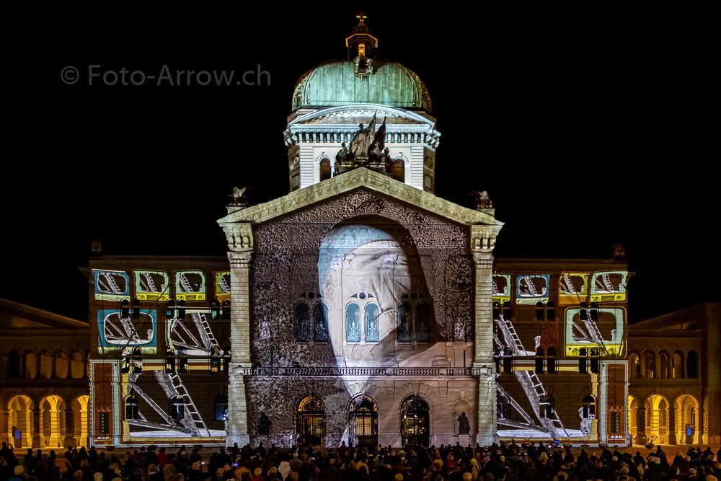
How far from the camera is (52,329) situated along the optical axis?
63.3 metres

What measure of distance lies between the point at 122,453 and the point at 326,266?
12790 mm

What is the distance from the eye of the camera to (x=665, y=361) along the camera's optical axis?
6575cm

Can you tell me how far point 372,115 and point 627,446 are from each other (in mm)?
21378

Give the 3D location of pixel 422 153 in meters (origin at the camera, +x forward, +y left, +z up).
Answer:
(62.94, -3.33, 4.62)

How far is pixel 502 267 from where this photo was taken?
195 feet

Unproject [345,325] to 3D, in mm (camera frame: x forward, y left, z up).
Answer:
(53562, 671, -3864)

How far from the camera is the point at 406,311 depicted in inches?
2117

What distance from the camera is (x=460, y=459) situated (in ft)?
124

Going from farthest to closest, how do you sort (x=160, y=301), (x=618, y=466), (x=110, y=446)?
(x=160, y=301) > (x=110, y=446) > (x=618, y=466)

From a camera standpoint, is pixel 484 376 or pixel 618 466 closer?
pixel 618 466

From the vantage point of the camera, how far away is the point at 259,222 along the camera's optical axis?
2103 inches

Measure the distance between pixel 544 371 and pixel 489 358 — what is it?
713cm

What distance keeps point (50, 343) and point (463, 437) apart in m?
24.3

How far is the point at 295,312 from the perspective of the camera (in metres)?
53.2

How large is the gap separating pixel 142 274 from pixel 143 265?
1.43 feet

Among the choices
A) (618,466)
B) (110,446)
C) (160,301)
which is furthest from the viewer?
(160,301)

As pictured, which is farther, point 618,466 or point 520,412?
point 520,412

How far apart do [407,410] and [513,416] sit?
8.04m

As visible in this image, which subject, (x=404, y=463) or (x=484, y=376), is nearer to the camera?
(x=404, y=463)

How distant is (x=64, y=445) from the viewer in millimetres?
63812

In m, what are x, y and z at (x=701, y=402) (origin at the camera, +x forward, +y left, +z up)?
(65.50, -18.96, -8.97)

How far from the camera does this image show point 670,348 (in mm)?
65625
